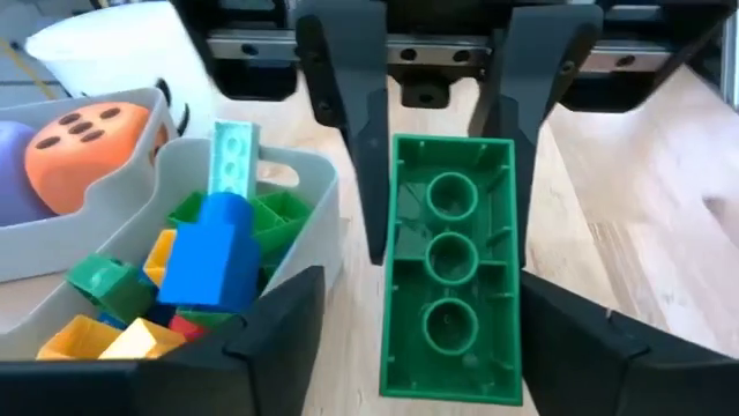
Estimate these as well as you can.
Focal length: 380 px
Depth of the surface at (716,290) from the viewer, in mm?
243
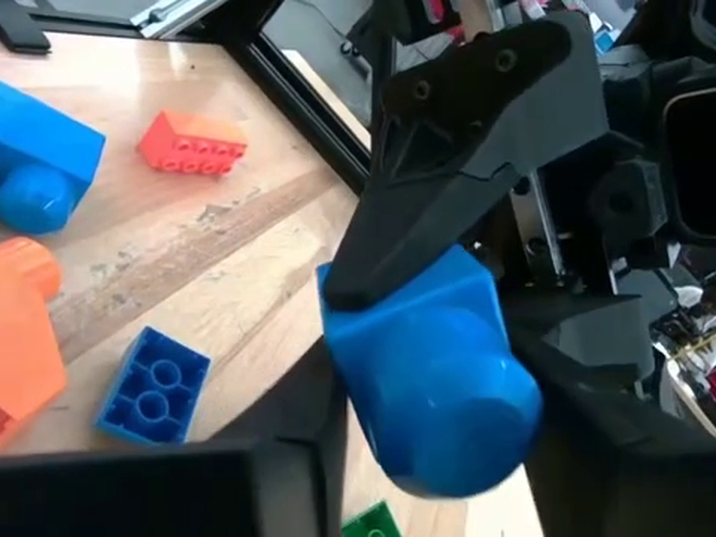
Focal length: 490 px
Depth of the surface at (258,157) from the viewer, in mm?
408
